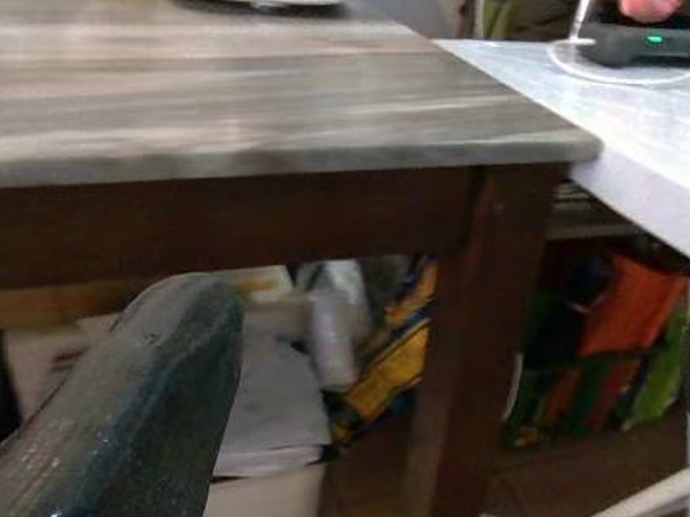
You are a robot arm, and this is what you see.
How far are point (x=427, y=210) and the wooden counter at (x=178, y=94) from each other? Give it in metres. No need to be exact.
Approximately 0.18 metres

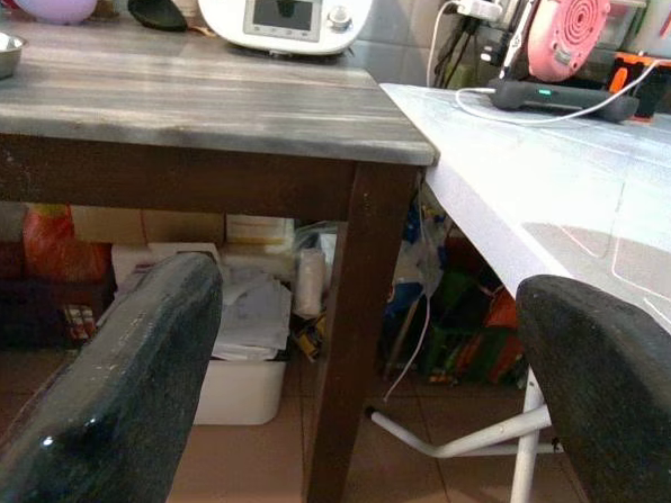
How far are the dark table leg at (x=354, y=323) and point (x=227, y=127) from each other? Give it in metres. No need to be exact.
Approximately 0.28 metres

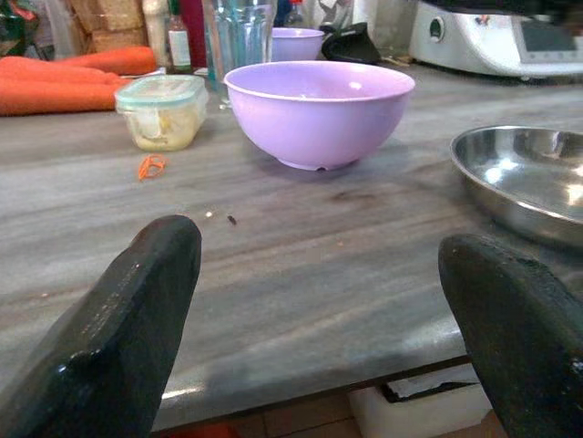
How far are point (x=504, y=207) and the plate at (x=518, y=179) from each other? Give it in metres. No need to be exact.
Approximately 0.07 metres

